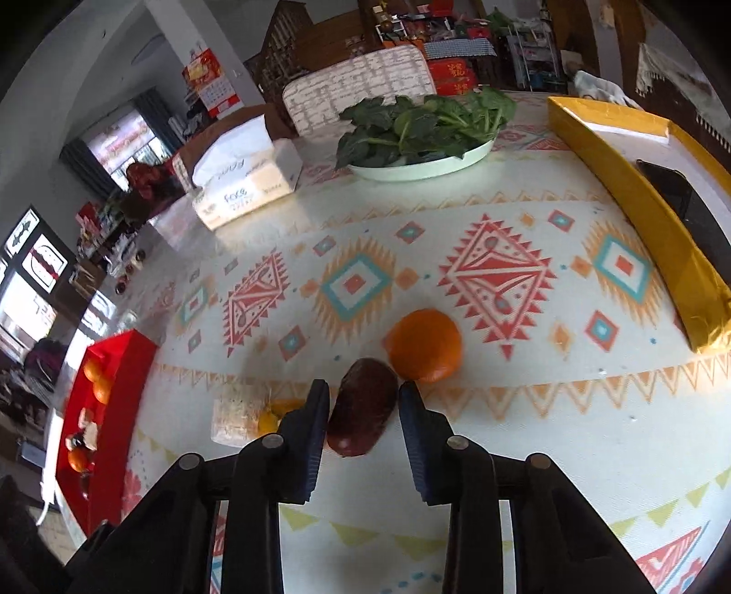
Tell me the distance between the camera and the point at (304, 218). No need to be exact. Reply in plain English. From where the picture was taken, the point at (304, 218) is about 26 cm away.
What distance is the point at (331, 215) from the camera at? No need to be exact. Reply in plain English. From where the picture was taken, the point at (331, 215) is about 25 cm away.
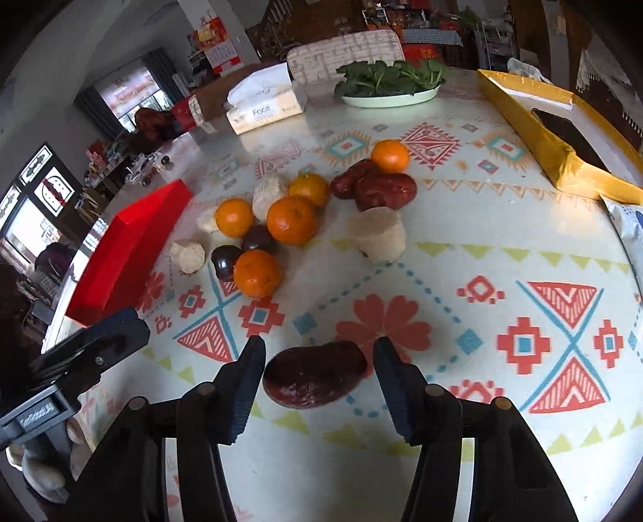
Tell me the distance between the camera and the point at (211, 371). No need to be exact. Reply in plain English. From where the picture was taken, the point at (211, 371) is about 15 cm away.
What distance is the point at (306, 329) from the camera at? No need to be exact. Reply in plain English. From where the picture was taken, the point at (306, 329) is about 15 cm away.
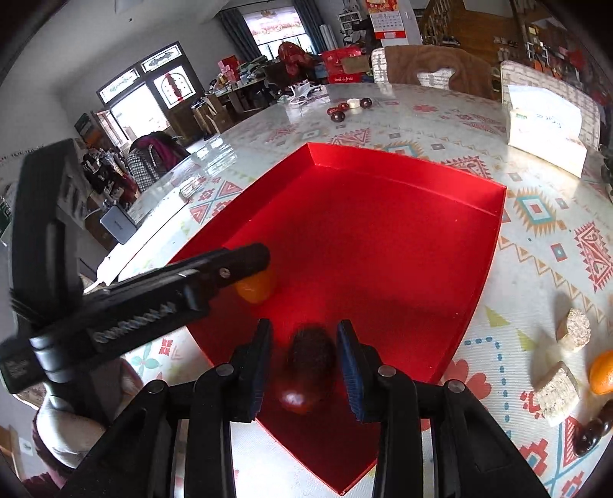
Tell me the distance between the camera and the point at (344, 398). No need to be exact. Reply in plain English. From where the picture was taken, the point at (344, 398) is about 12 cm away.
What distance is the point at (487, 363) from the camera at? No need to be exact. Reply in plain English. From where the picture was taken, the point at (487, 363) is about 10 cm away.
